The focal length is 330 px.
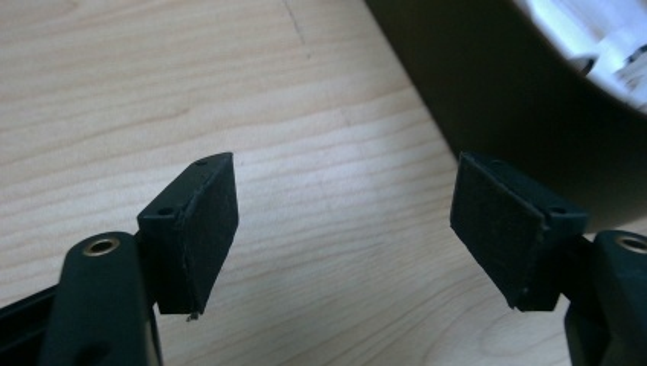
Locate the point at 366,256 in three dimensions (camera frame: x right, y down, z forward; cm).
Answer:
(1.6, 2.8, 12.5)

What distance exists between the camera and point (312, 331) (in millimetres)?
112

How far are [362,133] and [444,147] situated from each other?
38 mm

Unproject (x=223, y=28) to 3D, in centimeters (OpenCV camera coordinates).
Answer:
(-5.5, -8.5, 18.0)

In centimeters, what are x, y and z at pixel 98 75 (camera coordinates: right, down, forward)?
(-10.9, -5.2, 15.9)

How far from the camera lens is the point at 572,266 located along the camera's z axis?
7.0 centimetres

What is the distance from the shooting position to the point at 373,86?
16.5cm

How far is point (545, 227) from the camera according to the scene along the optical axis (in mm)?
69

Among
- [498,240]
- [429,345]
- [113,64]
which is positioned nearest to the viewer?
[498,240]

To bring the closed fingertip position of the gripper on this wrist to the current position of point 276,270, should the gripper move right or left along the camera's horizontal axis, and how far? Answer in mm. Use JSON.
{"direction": "left", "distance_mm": 22}

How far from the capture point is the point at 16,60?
16.1cm

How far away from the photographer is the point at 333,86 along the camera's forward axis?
0.164m

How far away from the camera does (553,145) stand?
100 mm

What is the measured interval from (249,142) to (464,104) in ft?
0.299

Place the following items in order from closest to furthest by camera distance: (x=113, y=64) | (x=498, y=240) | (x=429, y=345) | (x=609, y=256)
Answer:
(x=609, y=256)
(x=498, y=240)
(x=429, y=345)
(x=113, y=64)

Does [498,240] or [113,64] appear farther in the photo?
[113,64]

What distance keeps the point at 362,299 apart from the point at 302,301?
2.1 cm

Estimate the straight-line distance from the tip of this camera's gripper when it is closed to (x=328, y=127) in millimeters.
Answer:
49

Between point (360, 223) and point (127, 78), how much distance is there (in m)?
0.132

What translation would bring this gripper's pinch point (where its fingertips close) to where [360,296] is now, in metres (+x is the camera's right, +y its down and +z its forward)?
(0.009, 0.045, 0.011)

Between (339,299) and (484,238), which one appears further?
(339,299)

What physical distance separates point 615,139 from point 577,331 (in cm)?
5.2

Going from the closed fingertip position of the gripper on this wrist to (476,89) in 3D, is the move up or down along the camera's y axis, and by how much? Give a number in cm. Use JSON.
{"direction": "up", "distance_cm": 3.0}

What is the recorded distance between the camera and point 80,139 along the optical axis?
0.142 meters

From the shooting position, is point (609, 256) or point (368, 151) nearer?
point (609, 256)

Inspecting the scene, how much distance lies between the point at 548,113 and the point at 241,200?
0.109 metres

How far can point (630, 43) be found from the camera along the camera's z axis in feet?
0.410
